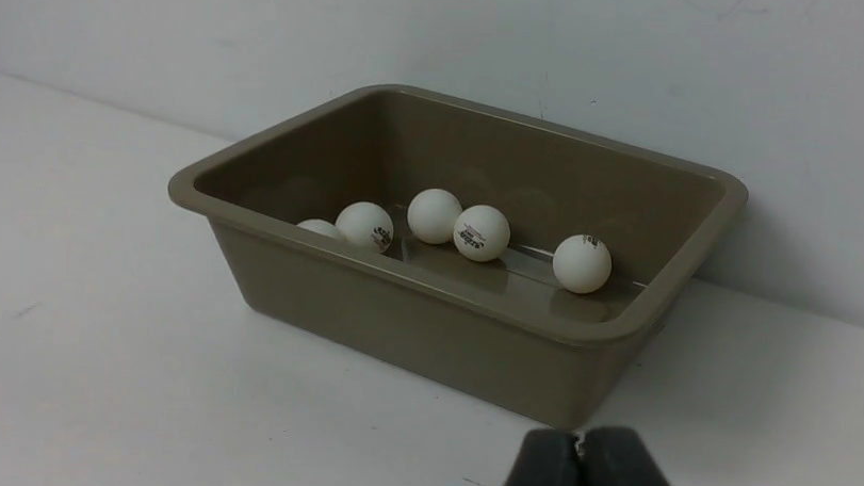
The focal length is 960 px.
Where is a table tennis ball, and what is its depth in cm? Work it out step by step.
Location: (580, 256)
Opposite edges: (561, 243), (602, 284)
Apparent size = √((602 − 561)² + (284 − 243)²) = 58 px
Actual size ≈ 4.0 cm
Depth = focal length × actual size ÷ apparent size = 960 × 4.0 ÷ 58 = 66.2 cm
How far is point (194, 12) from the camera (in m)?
0.807
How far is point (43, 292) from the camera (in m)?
0.626
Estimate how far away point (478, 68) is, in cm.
71.1
